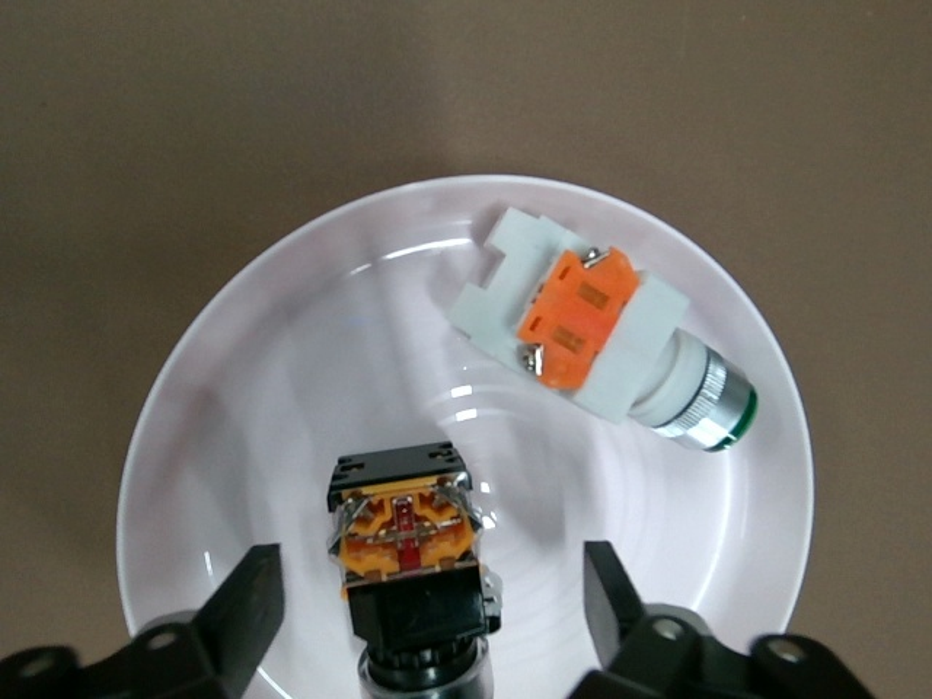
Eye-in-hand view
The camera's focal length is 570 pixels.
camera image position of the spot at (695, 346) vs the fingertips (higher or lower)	Higher
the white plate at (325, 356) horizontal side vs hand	Left
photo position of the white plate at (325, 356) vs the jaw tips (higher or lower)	Higher
